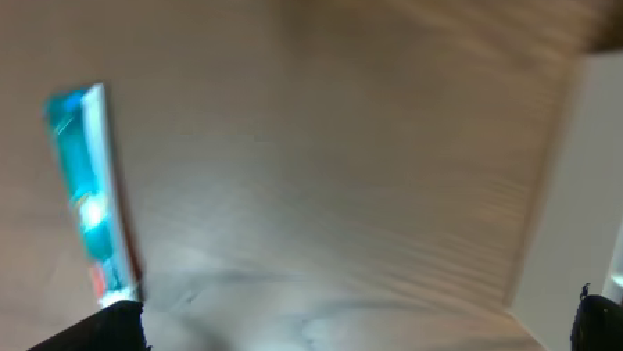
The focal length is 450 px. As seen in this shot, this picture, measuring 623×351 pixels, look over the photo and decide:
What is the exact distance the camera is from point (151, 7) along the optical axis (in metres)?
0.278

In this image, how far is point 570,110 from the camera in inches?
11.72

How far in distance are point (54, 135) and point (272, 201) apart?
0.138 metres

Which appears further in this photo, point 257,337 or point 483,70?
point 257,337

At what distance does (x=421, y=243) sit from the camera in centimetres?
31.4

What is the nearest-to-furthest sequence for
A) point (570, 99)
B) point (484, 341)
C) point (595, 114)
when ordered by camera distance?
point (595, 114), point (570, 99), point (484, 341)

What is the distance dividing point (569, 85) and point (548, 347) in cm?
17.6

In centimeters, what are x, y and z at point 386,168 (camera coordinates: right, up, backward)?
(5.1, 0.5, -30.3)

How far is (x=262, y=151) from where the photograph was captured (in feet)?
0.973

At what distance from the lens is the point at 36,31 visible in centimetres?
27.7

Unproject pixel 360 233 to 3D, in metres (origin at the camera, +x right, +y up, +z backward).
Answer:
(0.034, -0.040, -0.310)

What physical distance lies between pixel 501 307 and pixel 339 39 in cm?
22.6

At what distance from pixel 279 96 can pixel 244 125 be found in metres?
0.029

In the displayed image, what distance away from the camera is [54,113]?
285mm

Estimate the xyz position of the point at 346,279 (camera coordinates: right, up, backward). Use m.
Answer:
(0.025, -0.072, -0.316)

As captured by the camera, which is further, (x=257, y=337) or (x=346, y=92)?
(x=257, y=337)

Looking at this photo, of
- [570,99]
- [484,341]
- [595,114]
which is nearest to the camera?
[595,114]

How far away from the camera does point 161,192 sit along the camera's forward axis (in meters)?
0.298

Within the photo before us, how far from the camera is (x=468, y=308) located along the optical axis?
0.325m

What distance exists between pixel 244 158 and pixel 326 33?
96 millimetres

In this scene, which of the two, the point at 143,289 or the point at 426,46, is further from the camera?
the point at 143,289

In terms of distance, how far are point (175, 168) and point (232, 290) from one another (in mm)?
91

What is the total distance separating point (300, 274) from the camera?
313mm
